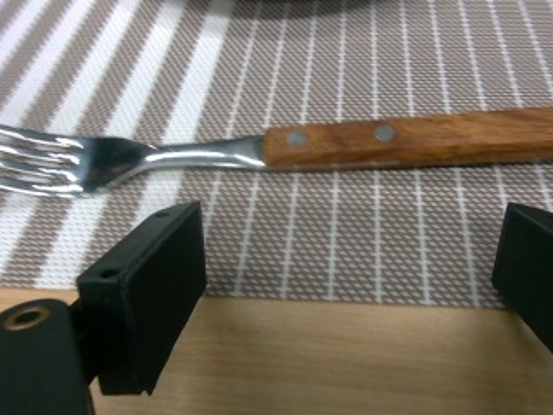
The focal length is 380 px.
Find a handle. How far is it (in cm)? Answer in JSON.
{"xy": [512, 135], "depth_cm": 10.8}
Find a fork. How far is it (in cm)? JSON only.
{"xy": [59, 166], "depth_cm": 12.4}
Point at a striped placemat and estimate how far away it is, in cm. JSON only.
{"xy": [168, 71], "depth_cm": 14.8}
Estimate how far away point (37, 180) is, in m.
0.124
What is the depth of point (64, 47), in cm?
15.9
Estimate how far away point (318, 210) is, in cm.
11.3
